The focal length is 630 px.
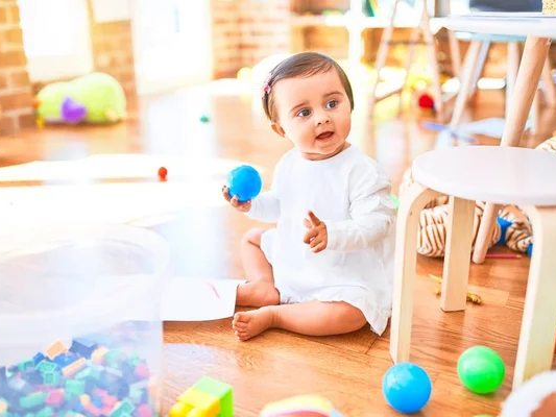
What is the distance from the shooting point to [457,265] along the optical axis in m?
1.07

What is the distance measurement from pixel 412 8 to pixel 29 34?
200 cm

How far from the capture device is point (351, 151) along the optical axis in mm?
1047

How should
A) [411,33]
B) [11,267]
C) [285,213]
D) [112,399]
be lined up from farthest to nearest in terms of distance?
1. [411,33]
2. [285,213]
3. [11,267]
4. [112,399]

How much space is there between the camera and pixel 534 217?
2.46 feet

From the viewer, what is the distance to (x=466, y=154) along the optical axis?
3.00ft

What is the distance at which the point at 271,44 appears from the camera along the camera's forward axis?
13.0ft

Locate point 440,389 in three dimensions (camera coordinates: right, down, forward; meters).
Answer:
(0.23, 0.26, 0.88)

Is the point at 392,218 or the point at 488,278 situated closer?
the point at 392,218

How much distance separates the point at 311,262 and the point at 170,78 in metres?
2.79

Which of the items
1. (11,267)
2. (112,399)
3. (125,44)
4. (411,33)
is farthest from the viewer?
(411,33)

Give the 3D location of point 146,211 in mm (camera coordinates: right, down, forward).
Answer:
(-336, 7, 1602)

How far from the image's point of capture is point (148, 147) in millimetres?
2287

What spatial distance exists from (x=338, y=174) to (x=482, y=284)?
15.3 inches

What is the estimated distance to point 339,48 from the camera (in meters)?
4.11

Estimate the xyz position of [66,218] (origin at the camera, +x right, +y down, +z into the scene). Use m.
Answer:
(-0.52, 0.02, 1.55)

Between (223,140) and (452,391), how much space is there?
1667 millimetres

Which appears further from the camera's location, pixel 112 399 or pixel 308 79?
pixel 308 79

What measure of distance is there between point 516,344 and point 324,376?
325 mm

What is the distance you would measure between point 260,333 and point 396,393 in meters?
0.28

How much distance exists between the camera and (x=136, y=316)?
0.78 metres

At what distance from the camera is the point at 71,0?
112 inches
